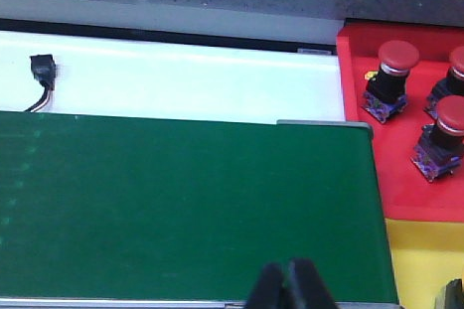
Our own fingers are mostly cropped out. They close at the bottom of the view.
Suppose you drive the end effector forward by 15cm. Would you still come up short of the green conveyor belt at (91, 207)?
yes

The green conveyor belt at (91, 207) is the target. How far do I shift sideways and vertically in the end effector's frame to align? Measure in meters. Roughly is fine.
0.13m left, 0.07m down

